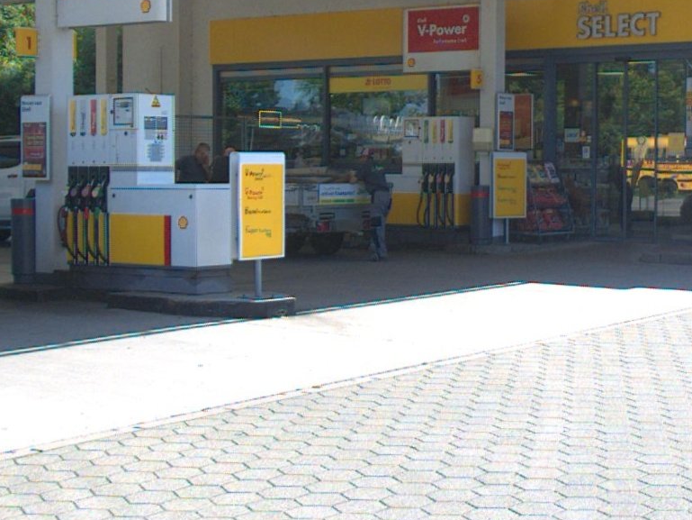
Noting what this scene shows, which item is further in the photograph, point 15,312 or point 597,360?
point 15,312

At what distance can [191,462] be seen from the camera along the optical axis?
7.89 metres

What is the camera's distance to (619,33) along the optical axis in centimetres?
2273

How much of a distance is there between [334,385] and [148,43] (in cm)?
2005

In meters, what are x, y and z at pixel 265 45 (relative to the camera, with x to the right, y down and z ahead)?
(-1.51, -3.86, 27.66)

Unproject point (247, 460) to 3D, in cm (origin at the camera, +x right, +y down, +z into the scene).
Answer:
(-51, 100, 781)

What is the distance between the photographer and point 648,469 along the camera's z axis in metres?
7.39

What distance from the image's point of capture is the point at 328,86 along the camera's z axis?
26.8 meters

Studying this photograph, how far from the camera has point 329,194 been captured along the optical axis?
69.8 ft

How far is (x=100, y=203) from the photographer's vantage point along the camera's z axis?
15.5 m

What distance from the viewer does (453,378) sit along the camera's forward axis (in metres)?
10.4

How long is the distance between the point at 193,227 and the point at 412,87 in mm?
11509

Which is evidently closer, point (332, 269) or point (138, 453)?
point (138, 453)

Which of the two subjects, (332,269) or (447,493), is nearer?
(447,493)

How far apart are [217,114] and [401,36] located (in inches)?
185

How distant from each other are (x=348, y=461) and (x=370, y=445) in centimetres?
43

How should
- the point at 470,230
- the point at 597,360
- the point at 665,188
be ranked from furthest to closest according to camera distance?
the point at 665,188 > the point at 470,230 > the point at 597,360

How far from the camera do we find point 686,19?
72.2 ft

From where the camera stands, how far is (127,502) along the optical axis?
710cm

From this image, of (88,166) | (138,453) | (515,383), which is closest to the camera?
(138,453)

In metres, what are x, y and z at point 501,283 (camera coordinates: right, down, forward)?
(1.88, 0.27, 17.48)

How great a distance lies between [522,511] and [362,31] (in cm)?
2008

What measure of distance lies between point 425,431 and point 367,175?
1303 centimetres
